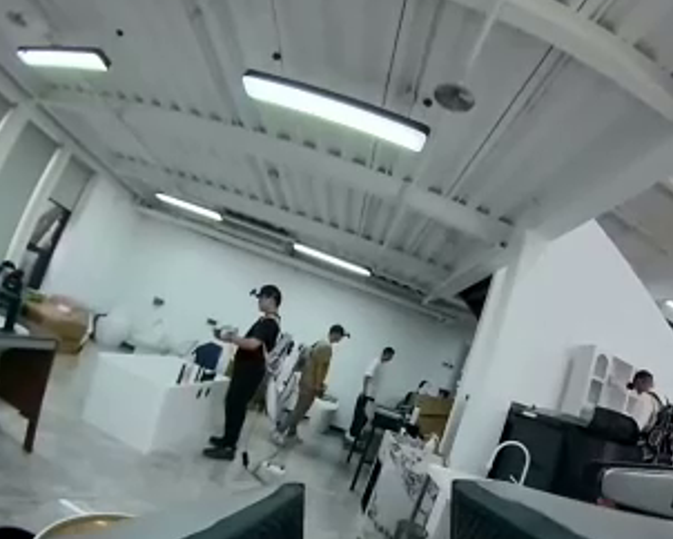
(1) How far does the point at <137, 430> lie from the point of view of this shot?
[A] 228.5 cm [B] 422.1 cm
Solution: A
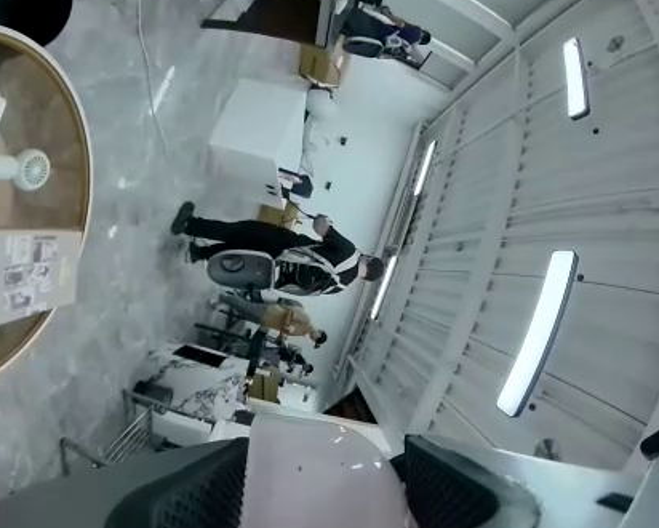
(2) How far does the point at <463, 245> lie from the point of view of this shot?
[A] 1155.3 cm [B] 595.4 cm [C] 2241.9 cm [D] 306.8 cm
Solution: D
